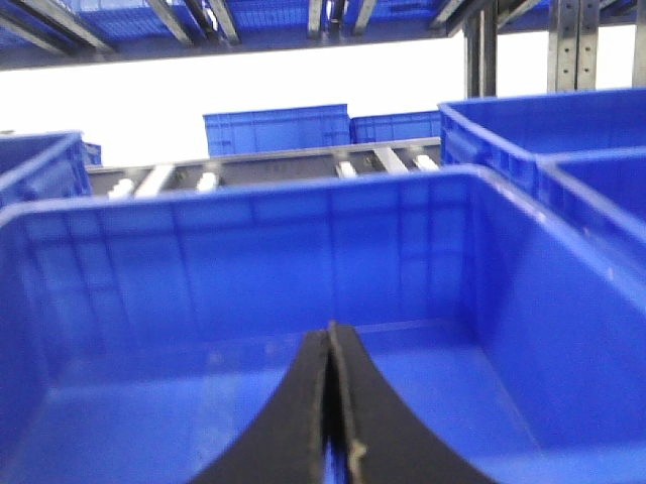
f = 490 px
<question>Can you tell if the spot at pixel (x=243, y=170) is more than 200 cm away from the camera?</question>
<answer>No.</answer>
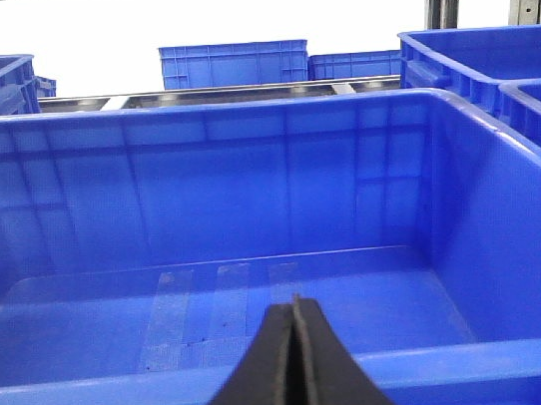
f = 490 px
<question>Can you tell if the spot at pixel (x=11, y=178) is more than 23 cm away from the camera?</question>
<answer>Yes.</answer>
